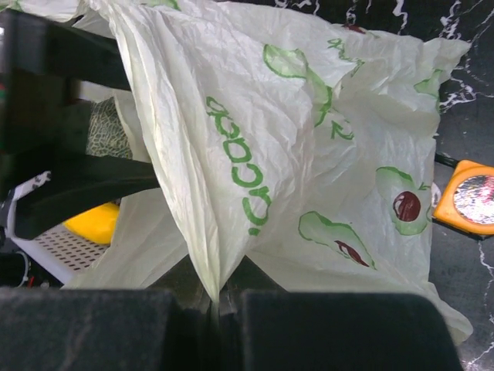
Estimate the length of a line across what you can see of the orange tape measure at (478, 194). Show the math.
True size ≈ 5.7 cm
Edges: (471, 233), (485, 166)
Size in pixels = sqrt((485 - 471)^2 + (233 - 166)^2) = 68 px
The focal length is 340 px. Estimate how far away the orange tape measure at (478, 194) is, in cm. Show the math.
Distance = focal length * true size / size in pixels = 340 * 5.7 / 68 = 28.5 cm
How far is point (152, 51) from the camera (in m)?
0.116
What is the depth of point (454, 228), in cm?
29.4
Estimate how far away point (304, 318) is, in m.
0.032
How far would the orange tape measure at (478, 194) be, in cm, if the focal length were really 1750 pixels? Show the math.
Distance = focal length * true size / size in pixels = 1750 * 5.7 / 68 = 146.7 cm
